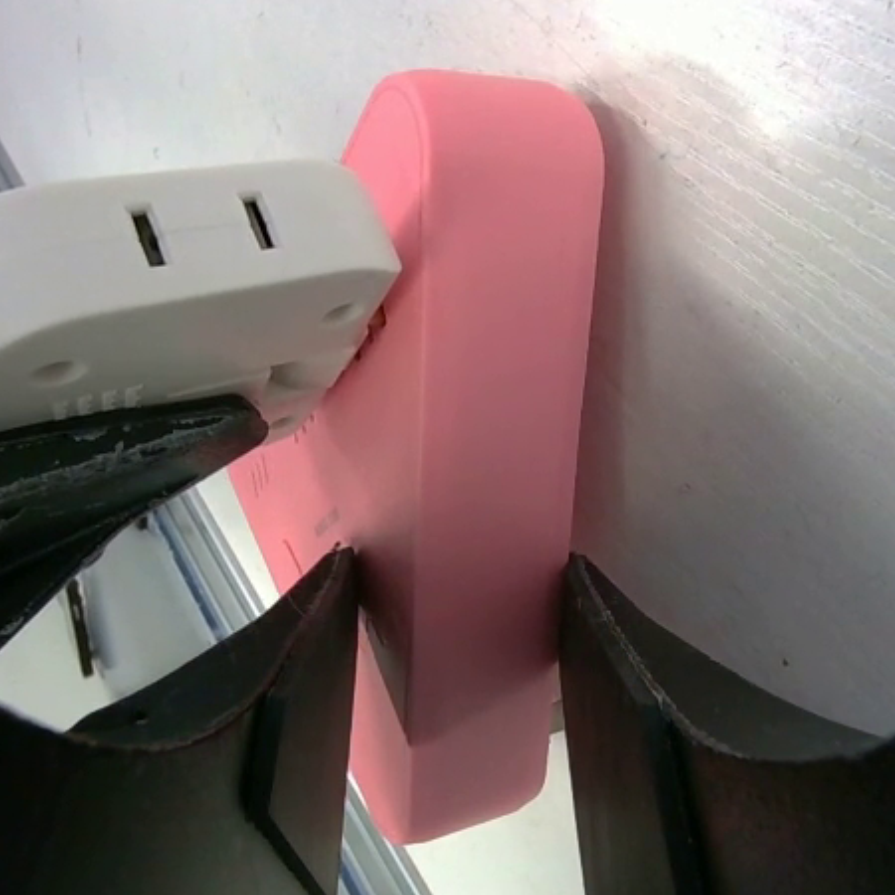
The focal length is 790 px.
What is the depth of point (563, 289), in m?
0.117
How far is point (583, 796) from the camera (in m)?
0.111
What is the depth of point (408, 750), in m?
0.136
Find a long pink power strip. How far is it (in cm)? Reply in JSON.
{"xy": [434, 464], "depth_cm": 11.8}
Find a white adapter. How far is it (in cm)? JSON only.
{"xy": [80, 297], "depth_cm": 8.1}
